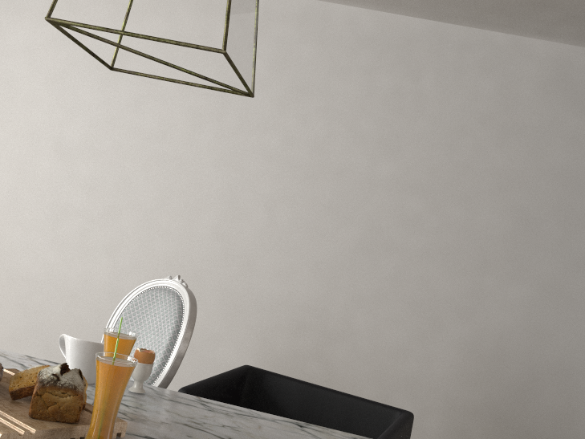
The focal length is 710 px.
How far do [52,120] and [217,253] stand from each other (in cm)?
124

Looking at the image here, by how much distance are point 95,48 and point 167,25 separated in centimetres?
44

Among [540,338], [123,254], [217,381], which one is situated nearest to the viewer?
[217,381]

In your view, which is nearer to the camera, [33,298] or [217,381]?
[217,381]

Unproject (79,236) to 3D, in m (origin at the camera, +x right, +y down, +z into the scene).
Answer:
(-1.22, 0.10, 4.09)

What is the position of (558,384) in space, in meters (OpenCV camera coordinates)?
(1.42, 0.88, 3.78)

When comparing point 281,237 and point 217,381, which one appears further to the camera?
point 281,237

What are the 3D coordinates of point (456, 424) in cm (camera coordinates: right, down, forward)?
(89, 111, 382)

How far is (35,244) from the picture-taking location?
13.5 ft

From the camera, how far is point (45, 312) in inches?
160

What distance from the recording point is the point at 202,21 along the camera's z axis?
13.4 ft

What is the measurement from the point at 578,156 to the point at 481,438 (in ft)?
5.27

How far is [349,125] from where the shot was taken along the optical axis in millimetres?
3974

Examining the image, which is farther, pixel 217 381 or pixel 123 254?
pixel 123 254

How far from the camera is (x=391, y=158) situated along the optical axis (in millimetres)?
3941

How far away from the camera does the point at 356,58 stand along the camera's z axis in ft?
13.1

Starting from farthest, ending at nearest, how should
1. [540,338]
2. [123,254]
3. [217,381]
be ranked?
1. [123,254]
2. [540,338]
3. [217,381]

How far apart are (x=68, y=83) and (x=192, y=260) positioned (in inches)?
49.6

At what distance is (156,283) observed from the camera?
221 cm

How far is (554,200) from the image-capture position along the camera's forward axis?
3.85 m

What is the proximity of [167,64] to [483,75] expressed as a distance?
2943 mm

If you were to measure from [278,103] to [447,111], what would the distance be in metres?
0.94

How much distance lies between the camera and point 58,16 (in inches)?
164
